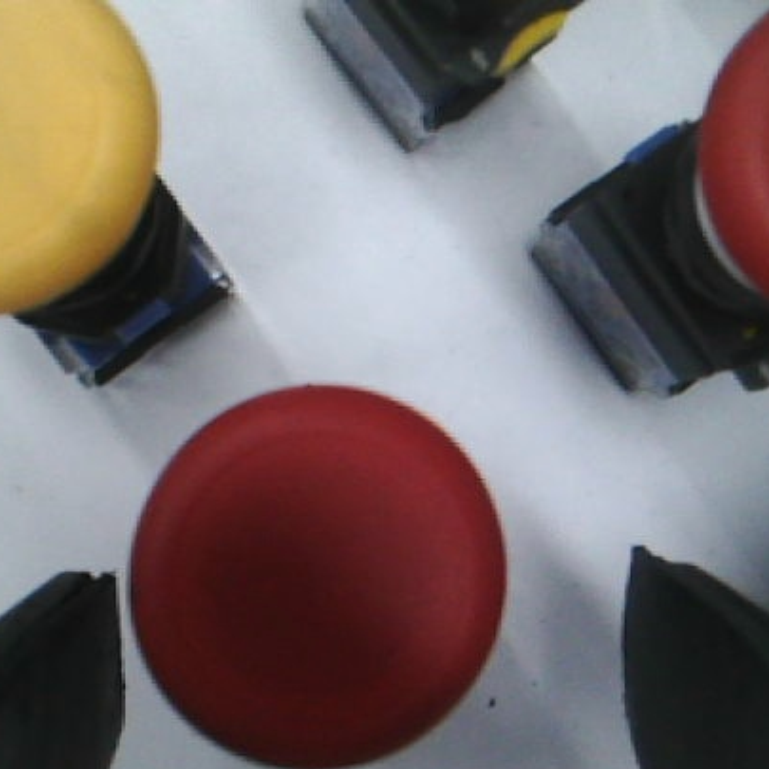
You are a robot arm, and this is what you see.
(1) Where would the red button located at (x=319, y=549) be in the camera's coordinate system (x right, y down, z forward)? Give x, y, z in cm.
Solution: (-0.5, 1.4, 9.3)
